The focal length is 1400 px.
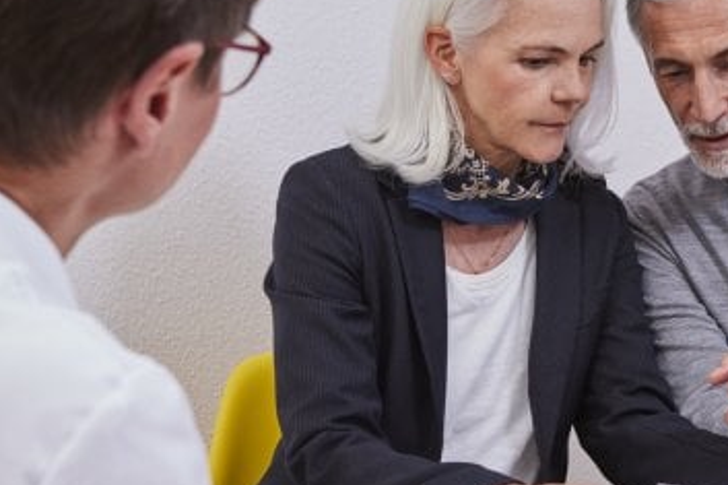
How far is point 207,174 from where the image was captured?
2.30 m

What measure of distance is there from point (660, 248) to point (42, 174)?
135 centimetres

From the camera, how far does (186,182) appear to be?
2.29 m

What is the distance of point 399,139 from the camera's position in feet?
6.32

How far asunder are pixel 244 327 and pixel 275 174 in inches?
10.2

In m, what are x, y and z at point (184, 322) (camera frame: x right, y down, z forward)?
(-0.29, 0.13, 2.32)

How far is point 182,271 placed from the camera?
2.31 m

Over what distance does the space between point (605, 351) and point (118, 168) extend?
1.16 m

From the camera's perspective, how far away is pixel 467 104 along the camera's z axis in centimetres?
196

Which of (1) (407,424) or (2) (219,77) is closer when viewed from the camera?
(2) (219,77)

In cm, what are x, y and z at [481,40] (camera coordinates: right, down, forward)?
(16, -28, 192)

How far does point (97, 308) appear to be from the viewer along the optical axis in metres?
2.26

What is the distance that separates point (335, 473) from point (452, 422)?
0.28 m

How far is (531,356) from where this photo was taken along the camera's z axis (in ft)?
6.15

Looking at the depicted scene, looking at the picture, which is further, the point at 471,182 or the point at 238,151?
the point at 238,151

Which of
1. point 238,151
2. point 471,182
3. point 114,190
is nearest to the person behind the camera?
point 114,190

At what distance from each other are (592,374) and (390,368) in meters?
0.30

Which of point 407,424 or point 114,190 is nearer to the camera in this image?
point 114,190

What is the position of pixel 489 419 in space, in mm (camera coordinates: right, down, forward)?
(171, 241, 1909)

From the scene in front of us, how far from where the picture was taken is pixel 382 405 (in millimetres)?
1842

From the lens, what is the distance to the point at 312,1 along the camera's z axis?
232 centimetres

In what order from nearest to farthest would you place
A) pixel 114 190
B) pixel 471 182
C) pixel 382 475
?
pixel 114 190, pixel 382 475, pixel 471 182

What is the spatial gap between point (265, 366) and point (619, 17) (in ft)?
3.18
